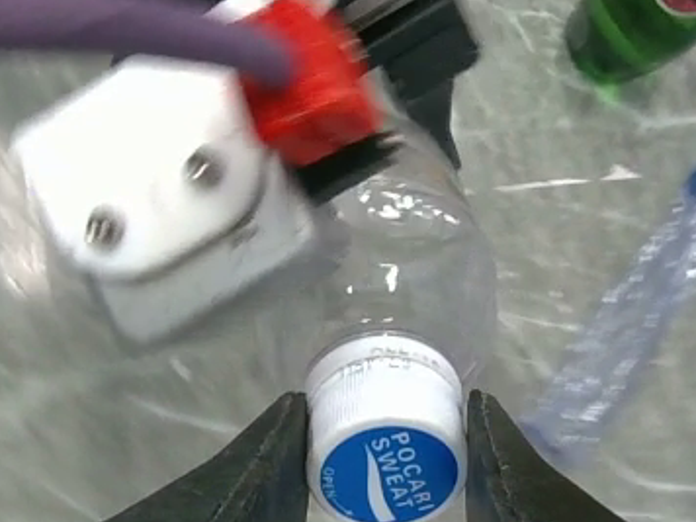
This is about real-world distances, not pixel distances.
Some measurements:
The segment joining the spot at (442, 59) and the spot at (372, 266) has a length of 5.3 cm.
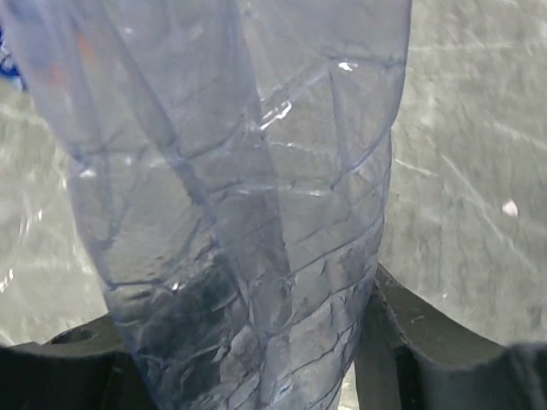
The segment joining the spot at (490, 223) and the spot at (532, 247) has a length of 2.8 cm.
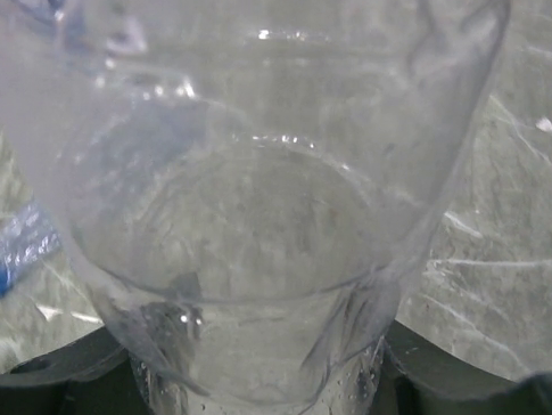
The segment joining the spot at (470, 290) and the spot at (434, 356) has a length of 19.6 cm.
